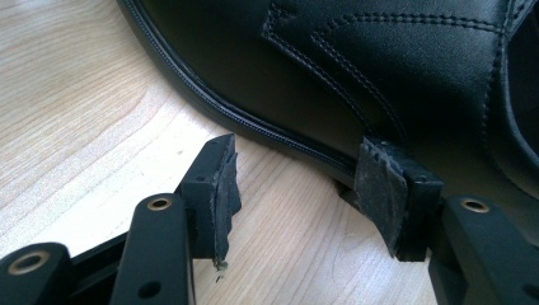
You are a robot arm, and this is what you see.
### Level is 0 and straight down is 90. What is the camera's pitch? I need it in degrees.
65 deg.

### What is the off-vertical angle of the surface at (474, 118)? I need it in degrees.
14 deg.

